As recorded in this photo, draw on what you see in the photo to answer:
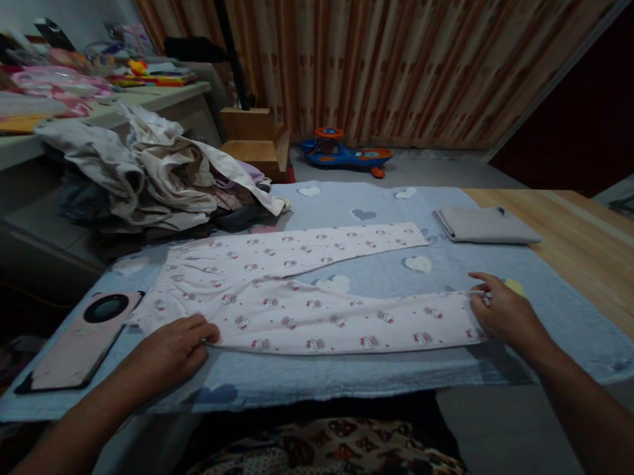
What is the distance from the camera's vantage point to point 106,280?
411 mm

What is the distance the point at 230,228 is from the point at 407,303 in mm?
451

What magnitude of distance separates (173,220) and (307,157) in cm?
178.2

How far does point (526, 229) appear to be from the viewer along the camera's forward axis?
47.3cm

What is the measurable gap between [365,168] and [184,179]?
5.498ft

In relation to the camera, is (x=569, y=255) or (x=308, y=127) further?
(x=308, y=127)

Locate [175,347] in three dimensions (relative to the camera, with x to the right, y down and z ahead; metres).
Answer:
(-0.171, 0.177, 0.257)

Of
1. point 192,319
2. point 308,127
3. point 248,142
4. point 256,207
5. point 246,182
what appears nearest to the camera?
point 192,319

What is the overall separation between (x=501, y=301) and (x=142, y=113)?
76.3 cm

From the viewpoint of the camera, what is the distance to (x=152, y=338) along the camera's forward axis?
0.271m

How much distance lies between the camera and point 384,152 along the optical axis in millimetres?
1738

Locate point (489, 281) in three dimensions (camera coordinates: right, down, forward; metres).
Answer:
(0.275, 0.092, 0.321)

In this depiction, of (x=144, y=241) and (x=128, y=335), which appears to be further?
(x=144, y=241)

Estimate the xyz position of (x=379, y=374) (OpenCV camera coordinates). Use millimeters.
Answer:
(91, 265, 302)

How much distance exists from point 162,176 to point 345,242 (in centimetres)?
41.2

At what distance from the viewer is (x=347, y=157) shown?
180.2 cm

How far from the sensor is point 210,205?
45.8 centimetres

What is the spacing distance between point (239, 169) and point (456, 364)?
0.610 metres

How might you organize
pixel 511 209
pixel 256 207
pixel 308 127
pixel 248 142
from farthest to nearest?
pixel 308 127 > pixel 248 142 > pixel 511 209 > pixel 256 207

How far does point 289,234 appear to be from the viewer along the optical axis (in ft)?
1.697

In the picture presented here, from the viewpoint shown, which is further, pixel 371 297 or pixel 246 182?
pixel 246 182

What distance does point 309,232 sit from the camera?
524 millimetres

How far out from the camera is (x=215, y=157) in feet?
1.411
